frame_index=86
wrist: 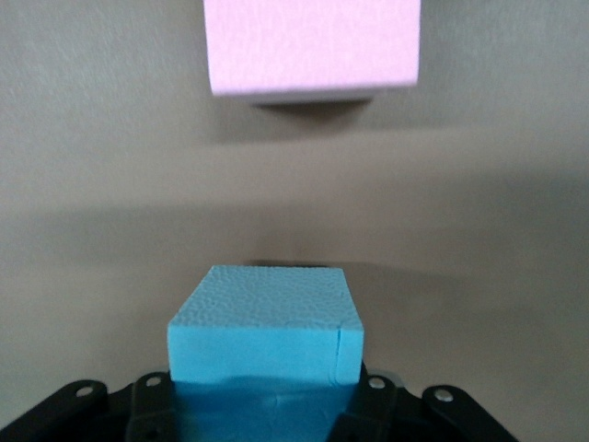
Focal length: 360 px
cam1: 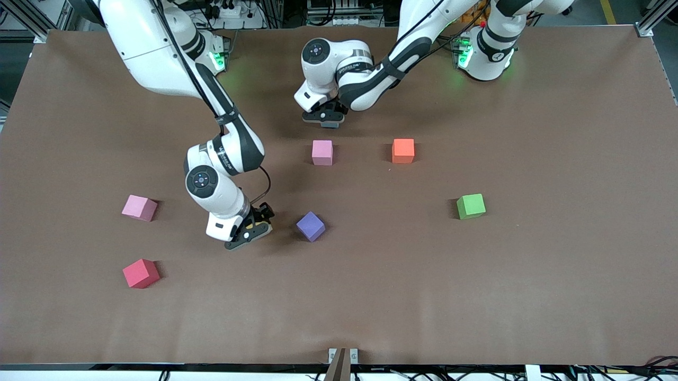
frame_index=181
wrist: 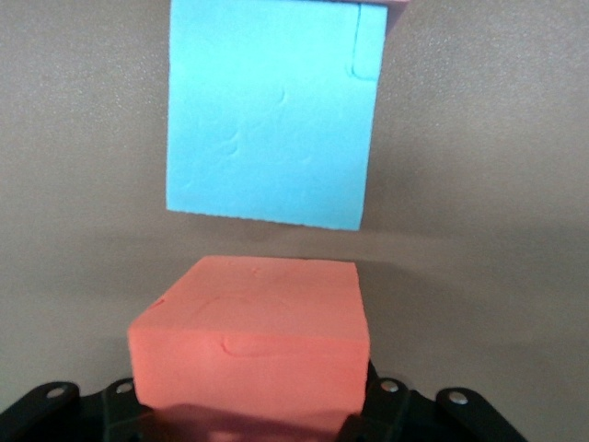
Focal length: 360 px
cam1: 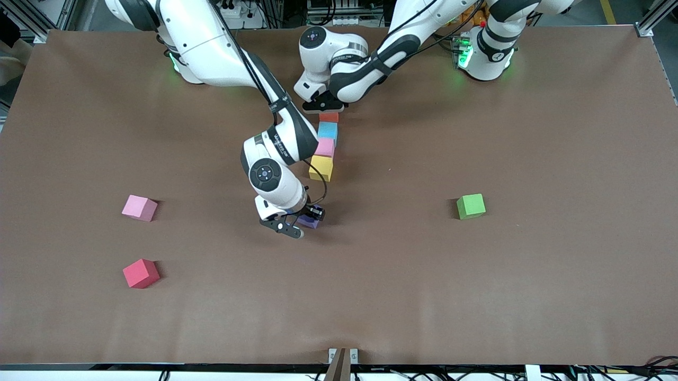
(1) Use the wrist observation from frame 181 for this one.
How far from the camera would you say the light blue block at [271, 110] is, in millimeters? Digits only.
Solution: 99
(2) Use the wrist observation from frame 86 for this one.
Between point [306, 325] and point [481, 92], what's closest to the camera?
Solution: point [306, 325]
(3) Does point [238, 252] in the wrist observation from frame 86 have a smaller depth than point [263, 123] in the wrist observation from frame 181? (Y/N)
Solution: N
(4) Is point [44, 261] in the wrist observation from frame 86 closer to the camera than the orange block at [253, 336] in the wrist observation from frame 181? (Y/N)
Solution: N
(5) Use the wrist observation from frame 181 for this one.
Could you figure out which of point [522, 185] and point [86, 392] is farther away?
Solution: point [86, 392]
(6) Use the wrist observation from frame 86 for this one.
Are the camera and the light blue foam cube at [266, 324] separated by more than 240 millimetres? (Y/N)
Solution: N
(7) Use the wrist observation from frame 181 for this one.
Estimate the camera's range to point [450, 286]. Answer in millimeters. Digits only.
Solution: 163
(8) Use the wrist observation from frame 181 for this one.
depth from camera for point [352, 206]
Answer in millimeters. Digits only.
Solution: 102
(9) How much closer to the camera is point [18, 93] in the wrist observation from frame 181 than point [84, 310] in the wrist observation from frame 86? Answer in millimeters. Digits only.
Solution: 30
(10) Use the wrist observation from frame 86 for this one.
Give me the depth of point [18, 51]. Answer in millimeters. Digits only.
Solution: 157
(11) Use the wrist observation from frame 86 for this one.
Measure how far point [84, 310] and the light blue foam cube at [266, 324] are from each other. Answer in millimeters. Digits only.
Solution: 134
